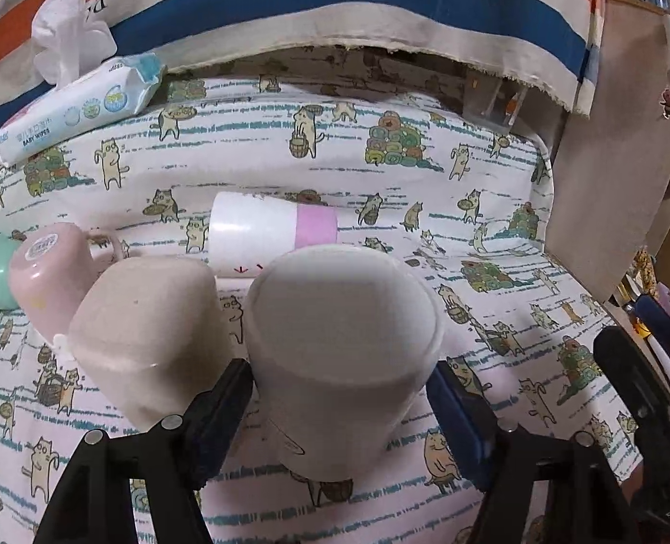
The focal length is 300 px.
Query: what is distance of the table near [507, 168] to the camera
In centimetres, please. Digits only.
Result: 36.7
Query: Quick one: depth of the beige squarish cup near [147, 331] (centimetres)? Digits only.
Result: 9.2
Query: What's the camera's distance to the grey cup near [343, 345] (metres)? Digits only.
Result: 0.089
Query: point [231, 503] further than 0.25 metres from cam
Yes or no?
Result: No.
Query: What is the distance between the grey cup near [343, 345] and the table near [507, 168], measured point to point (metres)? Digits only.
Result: 0.416
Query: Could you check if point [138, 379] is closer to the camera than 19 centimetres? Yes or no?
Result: Yes.
